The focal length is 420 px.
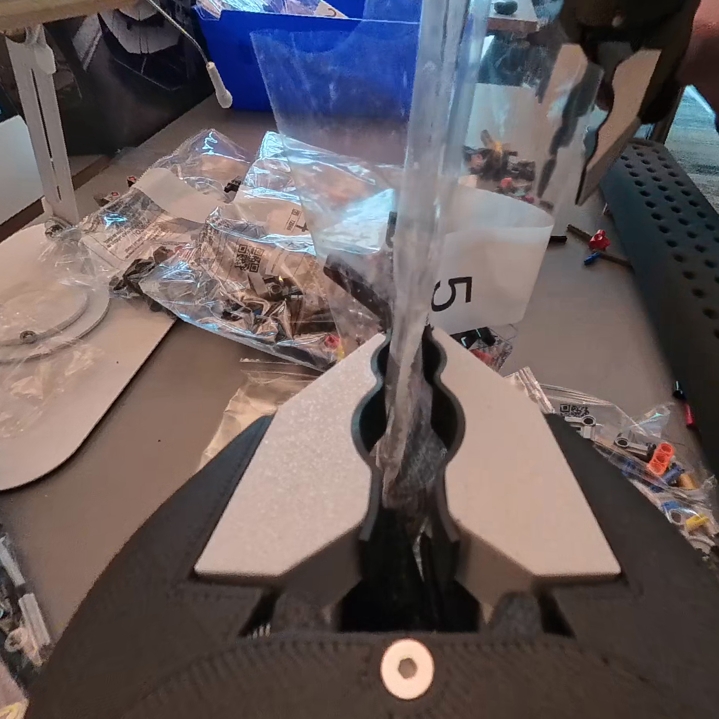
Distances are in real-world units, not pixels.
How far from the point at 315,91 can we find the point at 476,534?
16.1cm

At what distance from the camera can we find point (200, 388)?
25.8 cm

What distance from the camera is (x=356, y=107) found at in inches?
6.13

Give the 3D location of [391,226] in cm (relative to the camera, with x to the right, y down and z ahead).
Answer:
(1.3, -4.7, 15.4)

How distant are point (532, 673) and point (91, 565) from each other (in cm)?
20.4

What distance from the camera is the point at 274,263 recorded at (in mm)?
275

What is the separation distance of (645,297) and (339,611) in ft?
0.98

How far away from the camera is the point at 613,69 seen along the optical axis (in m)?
0.30

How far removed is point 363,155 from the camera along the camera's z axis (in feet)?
0.53

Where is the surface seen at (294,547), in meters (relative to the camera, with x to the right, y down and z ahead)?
(-0.010, 0.030, 0.067)

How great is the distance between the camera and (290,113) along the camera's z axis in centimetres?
16.8

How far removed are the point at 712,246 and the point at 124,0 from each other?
1.418 feet

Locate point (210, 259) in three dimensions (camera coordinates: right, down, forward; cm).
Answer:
(-9.0, -6.1, 27.9)

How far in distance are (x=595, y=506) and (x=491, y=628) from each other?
3.0cm

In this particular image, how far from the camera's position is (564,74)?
0.484 feet

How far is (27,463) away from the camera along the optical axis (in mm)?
225

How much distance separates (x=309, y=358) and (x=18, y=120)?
1.823ft

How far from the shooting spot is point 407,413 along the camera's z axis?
0.412ft
